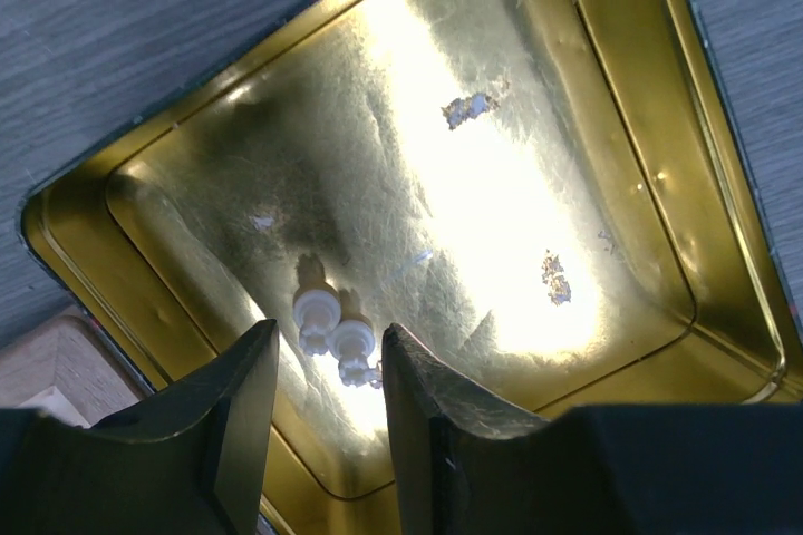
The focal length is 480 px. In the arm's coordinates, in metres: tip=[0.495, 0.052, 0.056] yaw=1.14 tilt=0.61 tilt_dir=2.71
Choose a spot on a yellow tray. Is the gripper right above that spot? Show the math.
Yellow tray: at (462, 155)
Spot straight below the gripper: (328, 299)
Offset right in the picture ~ 0.046 m
Offset up in the picture ~ 0.052 m
Picture right, in the arm's axes = (cos(yaw), sin(yaw)) = (cos(1.14), sin(1.14)) = (0.418, 0.909)
Picture up, in the arm's axes = (-sin(yaw), cos(yaw)) = (-0.909, 0.418)
Move = offset right * picture right + offset up * picture up = 0.046 * (0.418, 0.909) + 0.052 * (-0.909, 0.418) = (-0.028, 0.064) m
Target = tip + move = (0.495, 0.052) + (-0.028, 0.064) = (0.467, 0.116) m
Length of the move = sqrt((-0.028)**2 + 0.064**2) = 0.070 m
Lined up (within 0.02 m)? 0.070 >= 0.02, so no
